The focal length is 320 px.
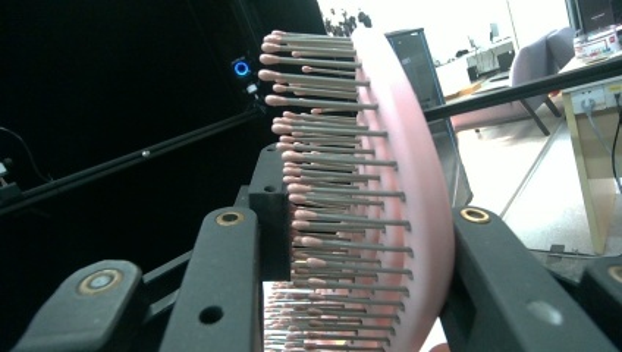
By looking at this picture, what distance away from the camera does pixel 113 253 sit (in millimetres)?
1097

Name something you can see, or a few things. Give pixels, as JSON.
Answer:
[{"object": "brush", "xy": [396, 182]}]

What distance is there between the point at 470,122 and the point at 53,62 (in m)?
3.283

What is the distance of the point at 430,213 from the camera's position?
64 millimetres

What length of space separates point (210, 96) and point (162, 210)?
490 mm

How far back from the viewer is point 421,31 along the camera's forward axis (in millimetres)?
1963

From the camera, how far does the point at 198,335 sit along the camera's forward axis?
47 millimetres

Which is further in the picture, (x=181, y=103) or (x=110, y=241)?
(x=181, y=103)

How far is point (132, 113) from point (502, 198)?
6.948ft

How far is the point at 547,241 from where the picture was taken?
151.0cm

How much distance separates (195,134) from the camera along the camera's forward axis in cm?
123.1

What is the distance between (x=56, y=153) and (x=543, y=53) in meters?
3.569

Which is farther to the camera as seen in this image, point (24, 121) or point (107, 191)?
point (107, 191)

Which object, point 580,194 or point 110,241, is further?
point 580,194

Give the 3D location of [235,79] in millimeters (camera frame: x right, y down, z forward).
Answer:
(-316, -403, 1339)

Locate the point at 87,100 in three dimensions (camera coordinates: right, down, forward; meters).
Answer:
(-0.722, -0.244, 1.024)

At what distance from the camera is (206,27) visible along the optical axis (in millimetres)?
1261

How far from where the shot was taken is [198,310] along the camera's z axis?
0.051m
